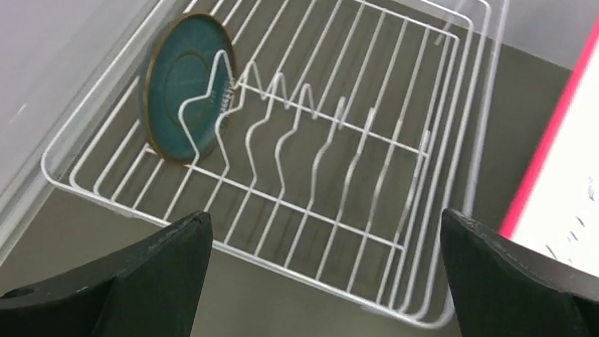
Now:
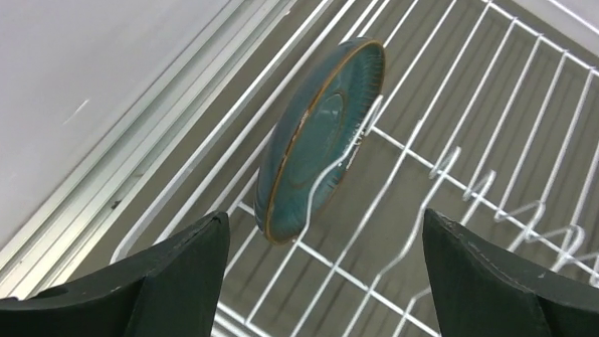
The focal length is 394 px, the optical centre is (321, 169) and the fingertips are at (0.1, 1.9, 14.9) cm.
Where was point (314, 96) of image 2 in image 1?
[156, 50]
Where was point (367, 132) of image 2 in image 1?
[234, 86]
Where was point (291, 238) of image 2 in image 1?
[183, 161]
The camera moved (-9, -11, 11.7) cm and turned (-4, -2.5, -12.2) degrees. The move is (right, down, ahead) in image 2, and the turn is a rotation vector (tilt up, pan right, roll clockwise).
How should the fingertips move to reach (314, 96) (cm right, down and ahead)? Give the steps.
Match in image 1: (156, 50)
Lens distortion: small
Without the rotation = (156, 50) rotated by (4, 2.5, 12.2) degrees = (204, -9)
Disparity in x = 204 - 314 = -110 px
Pixels from centre = 204 - 321 = -117 px
Depth = (focal length * move right - pixels from centre * move ahead) / disparity = (394 * (-9) - (-117) * 11.7) / (-110) = (-3546 - (-1368.9)) / (-110) = -2177.1 / (-110) = 19.8 cm
Right of the camera = (x - centre x) * depth / focal length = (314 - 321) * 19.8 / 394 = -0.4 cm
Down from the camera = (y - centre y) * depth / focal length = (96 - 169) * 19.8 / 394 = -3.7 cm
From the fingertips = (right, down, depth) - fingertips = (-0.4, -3.7, 19.8) - (0.1, 1.9, 14.9) = (-0.5, -5.6, 4.9) cm
Between the fingers? no
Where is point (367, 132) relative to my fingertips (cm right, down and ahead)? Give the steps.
Match in image 1: (234, 86)
Lens distortion: small
Without the rotation = (234, 86) rotated by (4, 2.5, 12.2) degrees = (273, 43)
Disparity in x = 273 - 367 = -94 px
Pixels from centre = 273 - 321 = -48 px
Depth = (focal length * move right - pixels from centre * move ahead) / disparity = (394 * (-9) - (-48) * 11.7) / (-94) = (-3546 - (-561.6)) / (-94) = -2984.4 / (-94) = 31.7 cm
Right of the camera = (x - centre x) * depth / focal length = (367 - 321) * 31.7 / 394 = 3.7 cm
Down from the camera = (y - centre y) * depth / focal length = (132 - 169) * 31.7 / 394 = -3.0 cm
From the fingertips = (right, down, depth) - fingertips = (3.7, -3.0, 31.7) - (0.1, 1.9, 14.9) = (3.6, -4.9, 16.8) cm
Between the fingers? no
